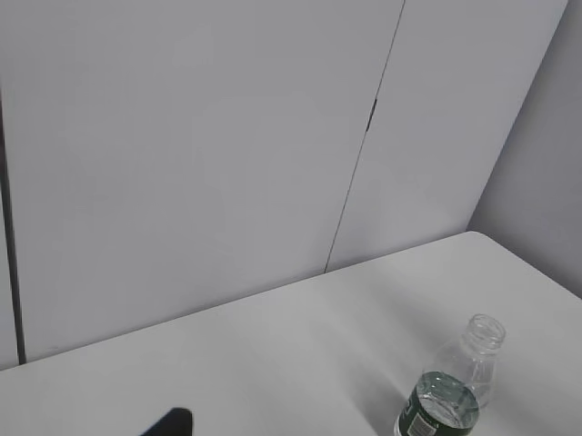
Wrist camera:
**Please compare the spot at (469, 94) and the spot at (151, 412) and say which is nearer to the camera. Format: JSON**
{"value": "spot at (151, 412)"}

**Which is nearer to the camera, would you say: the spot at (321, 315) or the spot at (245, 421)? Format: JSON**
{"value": "spot at (245, 421)"}

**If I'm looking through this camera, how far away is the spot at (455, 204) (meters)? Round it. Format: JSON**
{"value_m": 0.82}

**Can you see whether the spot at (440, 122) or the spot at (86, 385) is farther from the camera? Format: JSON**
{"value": "spot at (440, 122)"}

